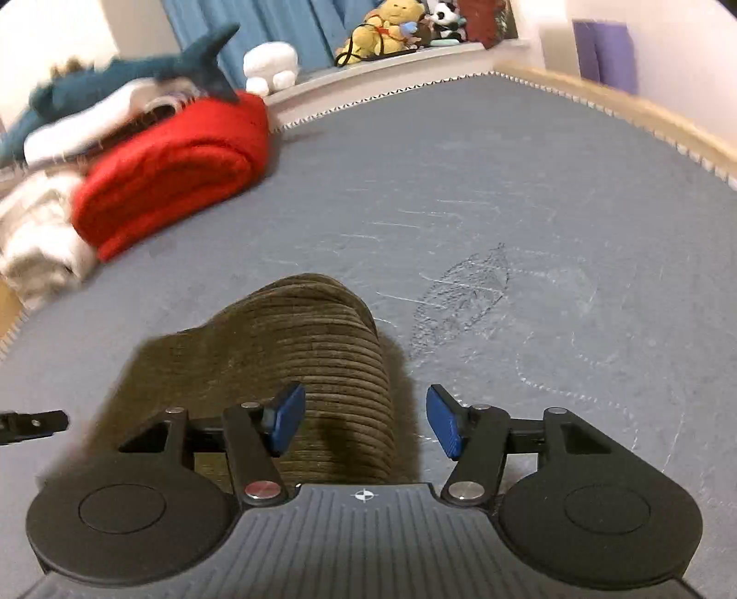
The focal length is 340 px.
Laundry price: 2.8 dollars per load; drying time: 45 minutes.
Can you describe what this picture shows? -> A black gripper is above a grey bed-like surface with a crumpled dark brown cloth on it, and folded bedding and plush toys lie around the far edges.
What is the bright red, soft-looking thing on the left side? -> It is a folded red blanket.
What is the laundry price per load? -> 2.8 dollars per load
Identify the one closer to the camera: the plush shark at (137, 69) or pixel (517, 62). -> The plush shark at (137, 69)
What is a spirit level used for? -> A spirit level is used to check whether a surface is perfectly horizontal or vertical.
